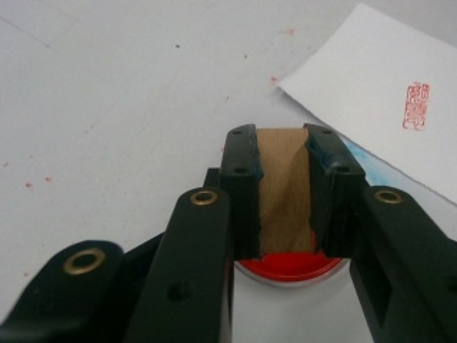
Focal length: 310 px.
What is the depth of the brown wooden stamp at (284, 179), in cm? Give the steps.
Real size ≈ 4.0 cm
Endpoints: (282, 129), (287, 252)
Size in the image = √((287 - 282)² + (252 - 129)²) = 123 px
Depth = focal length × real size / size in the image = 310 × 4.0 / 123 = 10.1 cm
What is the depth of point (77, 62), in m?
0.221
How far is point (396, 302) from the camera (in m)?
0.060
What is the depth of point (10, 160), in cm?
19.4
